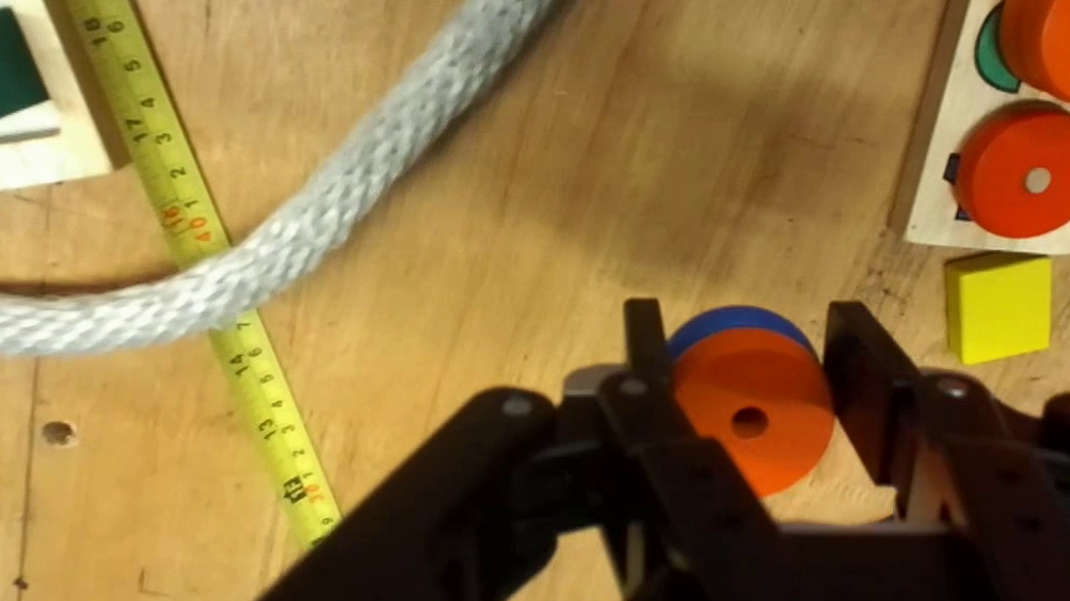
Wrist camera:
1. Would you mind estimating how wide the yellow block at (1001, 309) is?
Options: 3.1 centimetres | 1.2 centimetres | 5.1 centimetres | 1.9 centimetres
3.1 centimetres
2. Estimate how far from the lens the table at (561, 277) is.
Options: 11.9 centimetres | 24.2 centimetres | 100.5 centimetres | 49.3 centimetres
24.2 centimetres
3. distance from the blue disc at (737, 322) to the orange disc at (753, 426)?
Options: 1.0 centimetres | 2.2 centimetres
2.2 centimetres
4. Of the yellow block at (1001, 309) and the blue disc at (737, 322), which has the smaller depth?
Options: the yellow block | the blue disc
the blue disc
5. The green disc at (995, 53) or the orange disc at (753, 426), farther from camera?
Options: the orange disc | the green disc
the green disc
